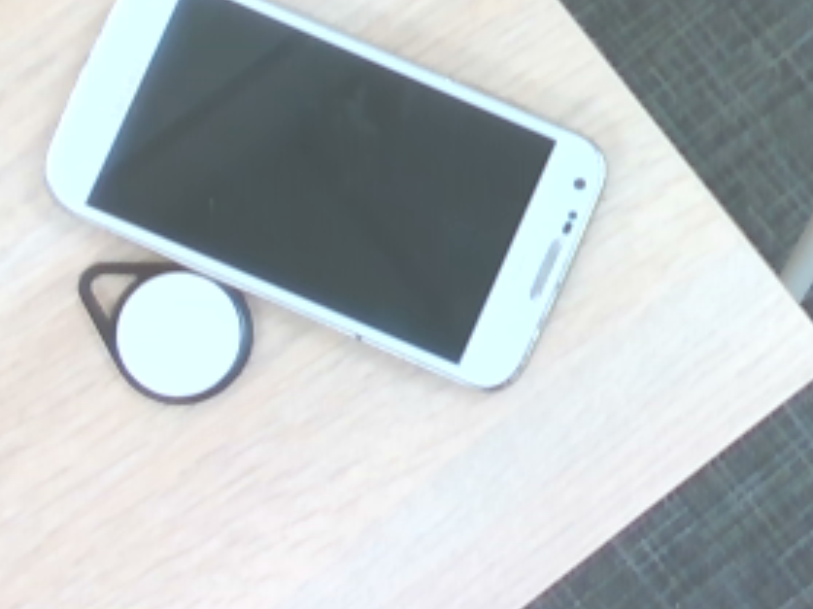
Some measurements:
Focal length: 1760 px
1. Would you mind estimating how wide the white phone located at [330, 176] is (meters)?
0.065
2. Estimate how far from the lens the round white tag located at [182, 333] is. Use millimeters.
422
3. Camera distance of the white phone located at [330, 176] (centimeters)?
42.1
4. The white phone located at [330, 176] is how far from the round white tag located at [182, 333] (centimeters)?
5.2
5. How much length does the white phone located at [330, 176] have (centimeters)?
12.6
